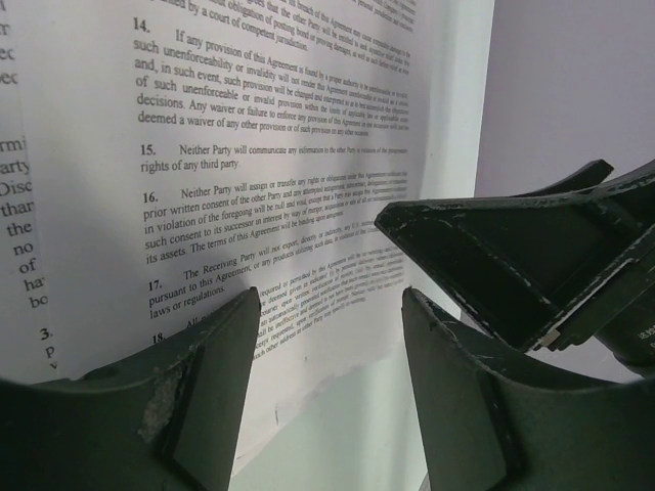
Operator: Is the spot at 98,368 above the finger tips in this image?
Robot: no
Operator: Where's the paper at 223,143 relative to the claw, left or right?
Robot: left
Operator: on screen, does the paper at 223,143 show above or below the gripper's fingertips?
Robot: above
